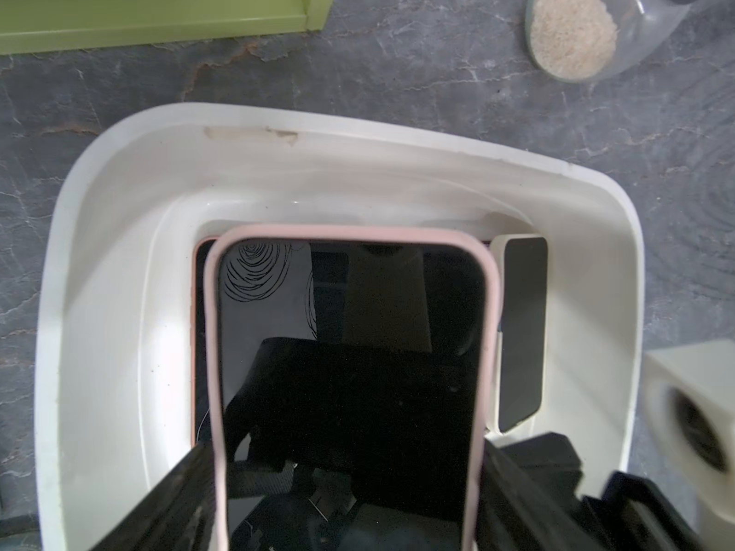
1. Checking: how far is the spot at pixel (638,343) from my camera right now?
Maybe 0.247m.
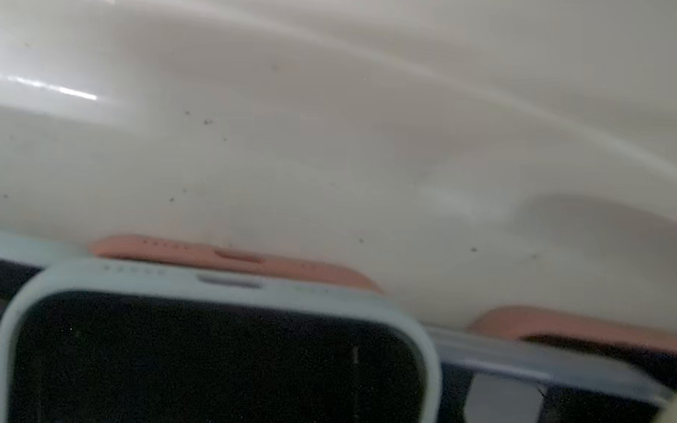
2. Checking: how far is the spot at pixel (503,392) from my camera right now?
Maybe 0.108m.
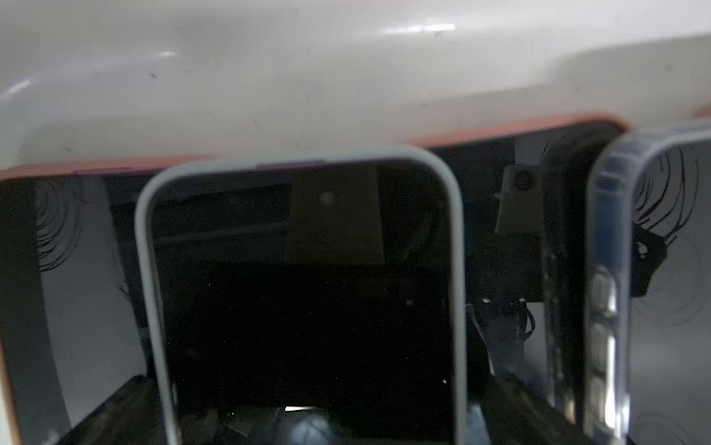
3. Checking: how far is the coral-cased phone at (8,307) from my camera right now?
Maybe 0.084m.
